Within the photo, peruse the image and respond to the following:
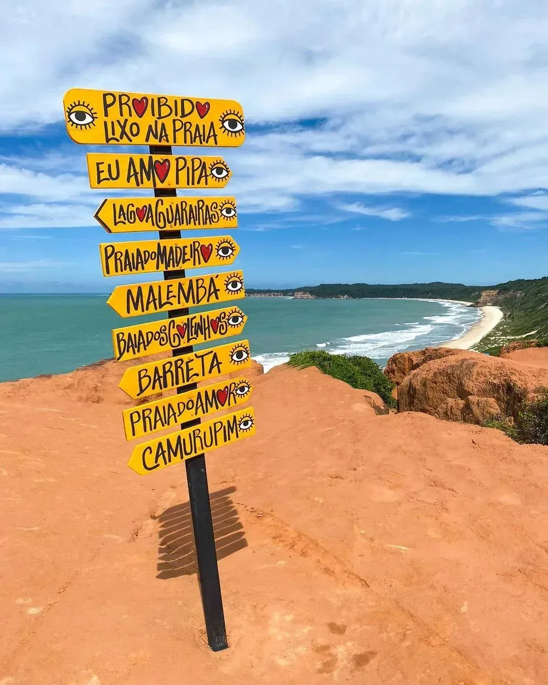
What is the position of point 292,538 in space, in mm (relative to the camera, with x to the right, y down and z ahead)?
(230, 2434, 5605)

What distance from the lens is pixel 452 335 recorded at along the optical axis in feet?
165

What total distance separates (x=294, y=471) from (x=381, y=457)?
1.45m

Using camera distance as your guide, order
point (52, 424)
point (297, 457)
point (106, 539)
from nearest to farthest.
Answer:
point (106, 539) < point (297, 457) < point (52, 424)

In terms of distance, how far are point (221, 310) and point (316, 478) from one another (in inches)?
164

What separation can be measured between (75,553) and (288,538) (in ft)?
8.40

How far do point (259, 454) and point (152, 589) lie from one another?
4091mm

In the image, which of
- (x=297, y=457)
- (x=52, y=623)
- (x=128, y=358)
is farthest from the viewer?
(x=297, y=457)

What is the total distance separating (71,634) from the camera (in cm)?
389

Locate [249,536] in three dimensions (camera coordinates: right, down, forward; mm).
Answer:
(-320, 2514, 5867)

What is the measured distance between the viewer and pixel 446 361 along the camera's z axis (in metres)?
11.9

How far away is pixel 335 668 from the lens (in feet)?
11.9

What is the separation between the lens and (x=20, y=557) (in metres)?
5.05

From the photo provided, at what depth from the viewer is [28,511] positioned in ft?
19.8

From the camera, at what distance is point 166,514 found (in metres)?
6.80

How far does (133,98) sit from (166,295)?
145 centimetres

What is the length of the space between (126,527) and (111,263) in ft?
14.6

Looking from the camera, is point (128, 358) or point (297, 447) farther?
point (297, 447)

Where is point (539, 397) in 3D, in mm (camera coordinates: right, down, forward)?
(4984, 1033, 8477)

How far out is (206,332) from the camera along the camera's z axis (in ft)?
12.6

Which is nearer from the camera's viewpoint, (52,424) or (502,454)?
(502,454)

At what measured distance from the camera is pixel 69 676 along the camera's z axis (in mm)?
3404
